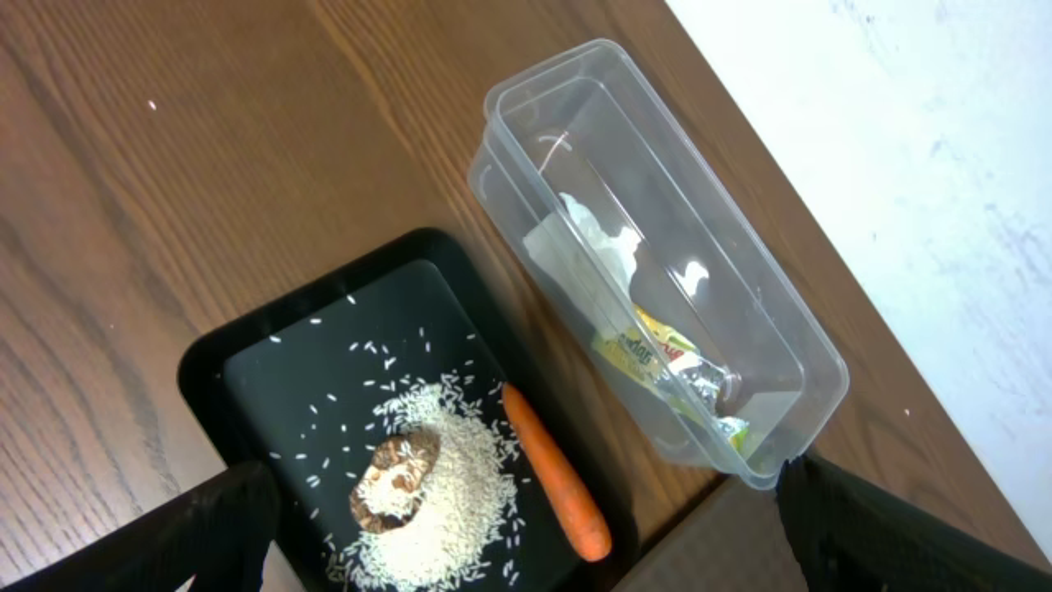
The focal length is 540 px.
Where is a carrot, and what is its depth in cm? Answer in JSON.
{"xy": [579, 515], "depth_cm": 36.8}
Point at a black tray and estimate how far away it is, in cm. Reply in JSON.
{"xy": [253, 379], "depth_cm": 34.0}
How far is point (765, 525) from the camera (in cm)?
45.4
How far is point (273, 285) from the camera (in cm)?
35.8
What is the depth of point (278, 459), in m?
0.334
